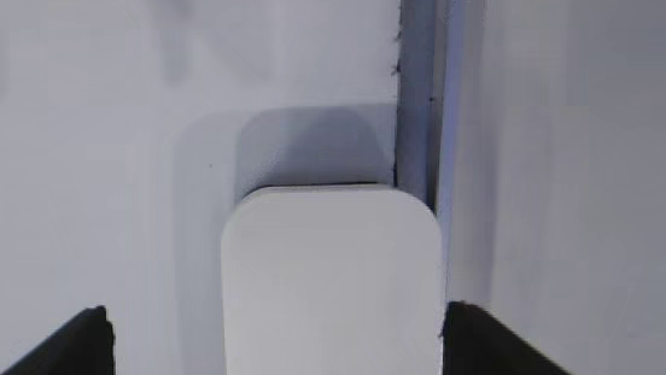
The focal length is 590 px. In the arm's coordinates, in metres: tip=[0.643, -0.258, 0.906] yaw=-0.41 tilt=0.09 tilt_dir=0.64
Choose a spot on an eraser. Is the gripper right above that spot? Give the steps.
Eraser: pixel (331, 351)
Where the gripper would land: (265, 248)
Offset right in the picture ≈ 0.019 m
Offset up in the picture ≈ -0.032 m
Picture right, in the arm's axes = (cos(yaw), sin(yaw)) = (cos(-0.41), sin(-0.41)) = (0.917, -0.399)
Picture up, in the arm's axes = (-sin(yaw), cos(yaw)) = (0.399, 0.917)
Move = offset right * picture right + offset up * picture up = 0.019 * (0.917, -0.399) + (-0.032) * (0.399, 0.917) = (0.005, -0.037) m
Target = tip + move = (0.643, -0.258) + (0.005, -0.037) = (0.648, -0.295) m
Distance to move = sqrt(0.005^2 + (-0.037)^2) = 0.037 m
Lined up (within 0.02 m)? 0.037 >= 0.02, so no
